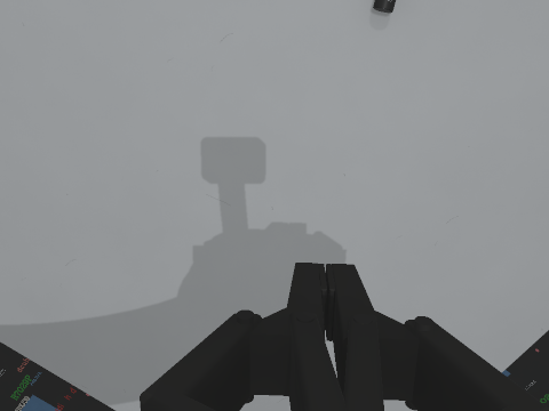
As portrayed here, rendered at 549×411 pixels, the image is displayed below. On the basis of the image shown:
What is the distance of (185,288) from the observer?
284 millimetres

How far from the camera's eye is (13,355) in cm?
140.6

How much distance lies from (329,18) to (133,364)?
25.1cm

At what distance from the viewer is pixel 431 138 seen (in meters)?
0.250

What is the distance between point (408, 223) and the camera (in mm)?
266

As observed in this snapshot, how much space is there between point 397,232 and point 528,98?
0.104 metres

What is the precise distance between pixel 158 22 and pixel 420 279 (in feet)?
0.702

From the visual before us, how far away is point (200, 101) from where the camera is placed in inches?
9.82

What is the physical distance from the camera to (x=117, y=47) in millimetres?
243

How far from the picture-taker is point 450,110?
245 mm

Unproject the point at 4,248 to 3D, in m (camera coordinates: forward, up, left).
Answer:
(0.280, -0.027, 0.167)

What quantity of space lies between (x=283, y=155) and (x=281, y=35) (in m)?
0.065

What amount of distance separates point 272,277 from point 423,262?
0.310 ft

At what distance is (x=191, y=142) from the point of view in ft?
0.841

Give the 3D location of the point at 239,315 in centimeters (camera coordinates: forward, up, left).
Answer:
(11.0, -2.7, 0.9)

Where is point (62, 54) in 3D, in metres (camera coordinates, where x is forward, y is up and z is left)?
(0.245, 0.083, 0.115)

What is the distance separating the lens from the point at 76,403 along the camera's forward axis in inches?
57.13
